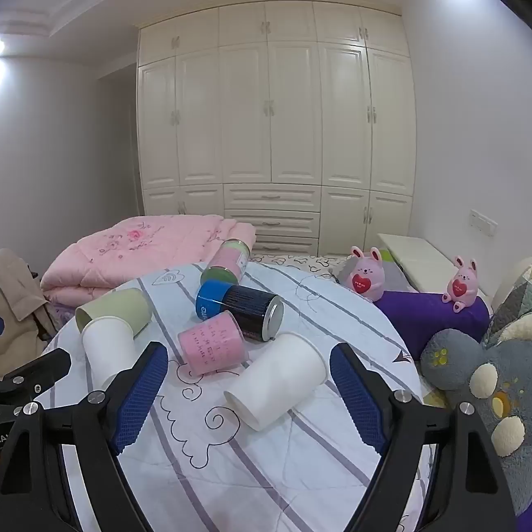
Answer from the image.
> Would the matte green cup at (128, 303) need a longer hook than the smooth white paper cup at (282, 377) to pull it in to the camera?
yes
> Sweeping a vertical line from the image's left edge toward its right, would it reach the matte green cup at (128, 303) before the pink cup at (214, 344)?
yes
> Is it true that the smooth white paper cup at (282, 377) is closer to the camera than the matte green cup at (128, 303)?
yes
> Would pulling the matte green cup at (128, 303) to the right bring it closer to the centre of the photo?
yes
